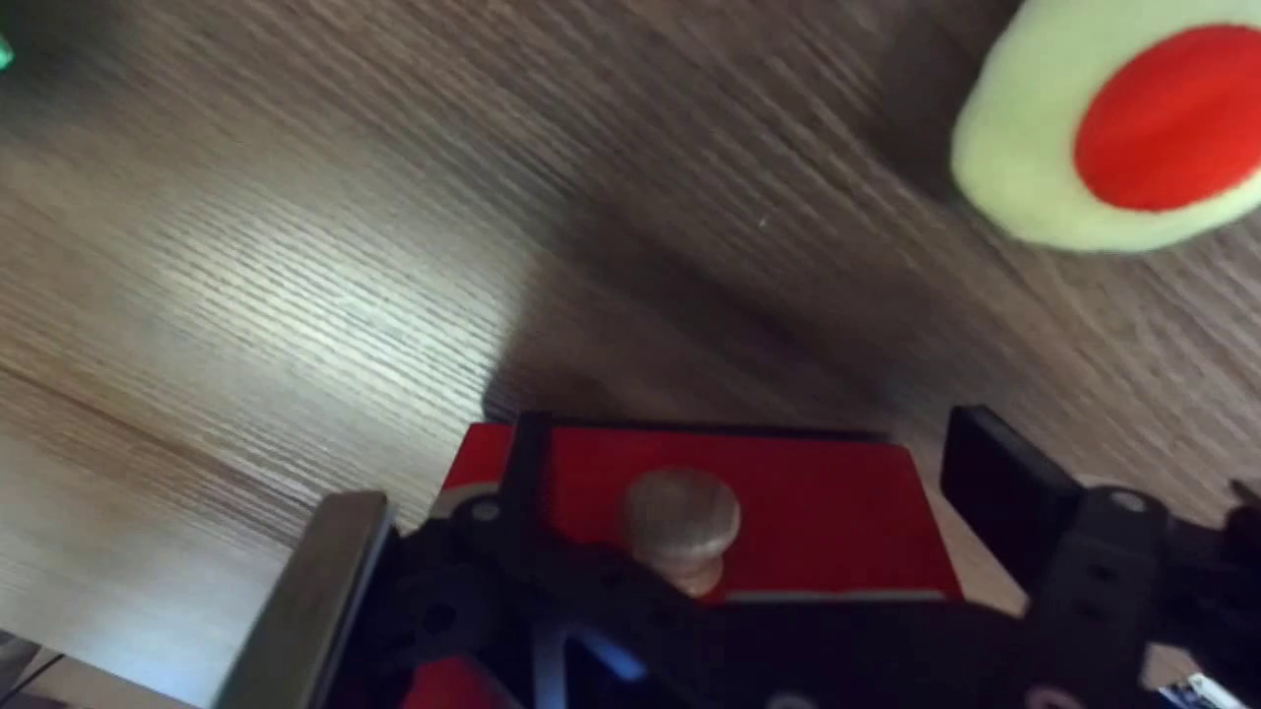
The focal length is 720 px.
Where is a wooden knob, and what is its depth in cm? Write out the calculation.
Position in the image: (683, 517)
Opposite edges: (623, 504), (730, 546)
Size in pixels = √((730 − 623)² + (546 − 504)²) = 115 px
Physical size ≈ 2.3 cm
Distance = focal length × physical size / size in pixels = 720 × 2.3 / 115 = 14.4 cm
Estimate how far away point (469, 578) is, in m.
0.110
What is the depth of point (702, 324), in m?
0.177
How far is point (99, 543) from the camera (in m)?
0.258
